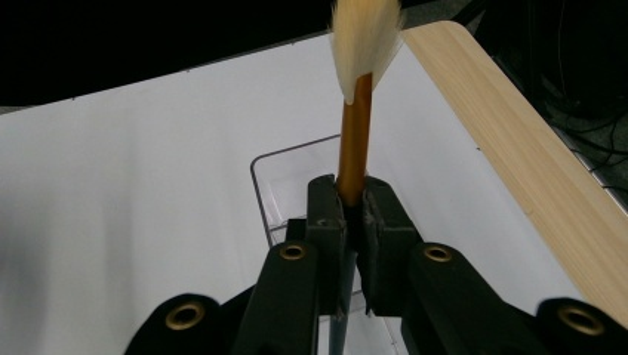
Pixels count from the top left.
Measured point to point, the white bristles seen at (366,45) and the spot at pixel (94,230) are 0.294 metres apart.
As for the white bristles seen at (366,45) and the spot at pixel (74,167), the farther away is the spot at pixel (74,167).
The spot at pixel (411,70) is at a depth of 0.356 metres.
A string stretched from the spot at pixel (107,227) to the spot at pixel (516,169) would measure 0.391 metres.
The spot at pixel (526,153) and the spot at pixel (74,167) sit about 0.452 metres from each other.
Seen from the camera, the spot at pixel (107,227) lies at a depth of 0.278 metres.
